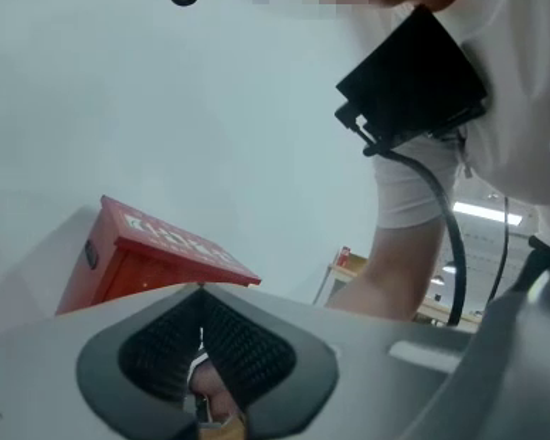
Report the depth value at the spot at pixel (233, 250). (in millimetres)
623mm
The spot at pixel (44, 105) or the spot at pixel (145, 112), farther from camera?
The spot at pixel (145, 112)
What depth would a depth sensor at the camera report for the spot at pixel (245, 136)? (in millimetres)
549mm
